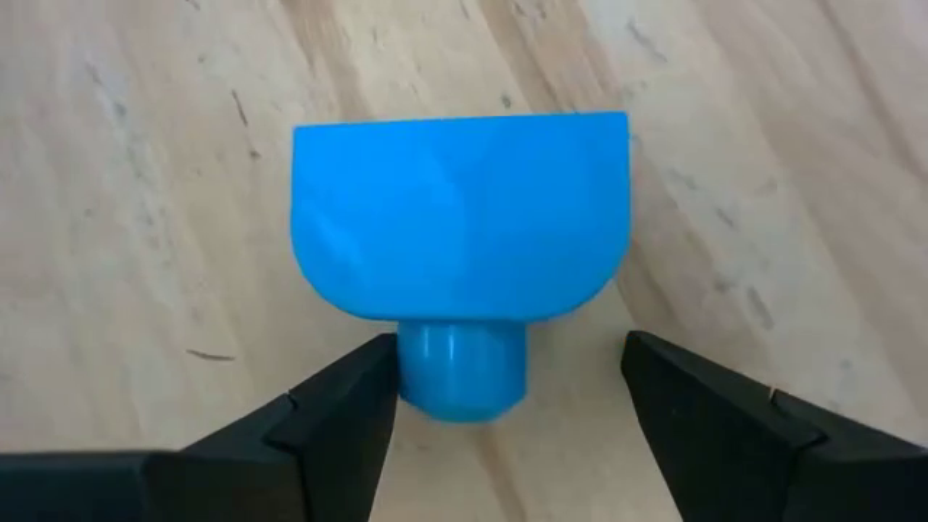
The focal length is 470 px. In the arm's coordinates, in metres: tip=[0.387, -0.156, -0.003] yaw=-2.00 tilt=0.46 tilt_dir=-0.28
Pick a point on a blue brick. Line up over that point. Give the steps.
Blue brick: pixel (463, 218)
Spot straight below the gripper: (511, 348)
Offset right in the image ≈ -0.008 m
Offset up in the image ≈ 0.025 m
Image right, in the arm's axes = (cos(yaw), sin(yaw)) = (cos(-2.00), sin(-2.00)) = (-0.416, -0.909)
Image up, in the arm's axes = (-sin(yaw), cos(yaw)) = (0.909, -0.416)
Move = offset right × image right + offset up × image up = -0.008 × (-0.416, -0.909) + 0.025 × (0.909, -0.416) = (0.026, -0.003) m
Target = tip + move = (0.387, -0.156) + (0.026, -0.003) = (0.413, -0.159) m
Distance to move = √(0.026² + (-0.003)²) = 0.026 m
Lined up already (within 0.02 m)? 0.026 ≥ 0.02, so no
